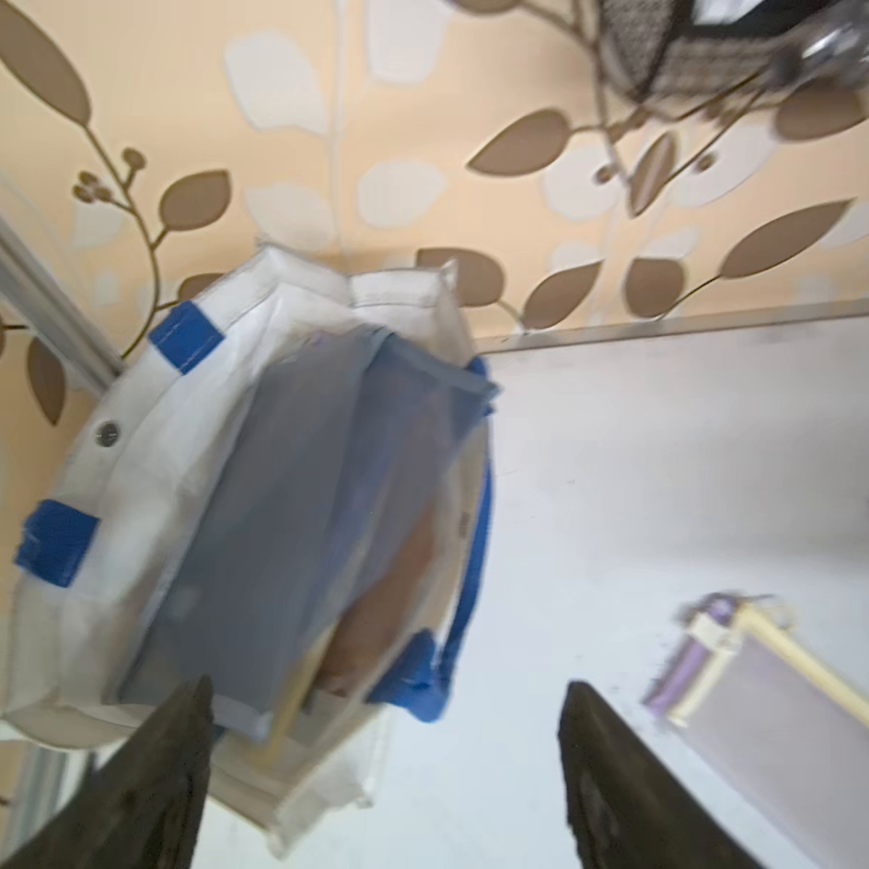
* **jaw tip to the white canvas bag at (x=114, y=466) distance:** 268 mm
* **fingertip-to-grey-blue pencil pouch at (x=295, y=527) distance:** 193 mm
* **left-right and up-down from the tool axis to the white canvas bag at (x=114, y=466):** left 168 mm, down 65 mm
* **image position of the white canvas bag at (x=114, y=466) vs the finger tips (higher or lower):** higher
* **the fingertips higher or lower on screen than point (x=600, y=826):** higher
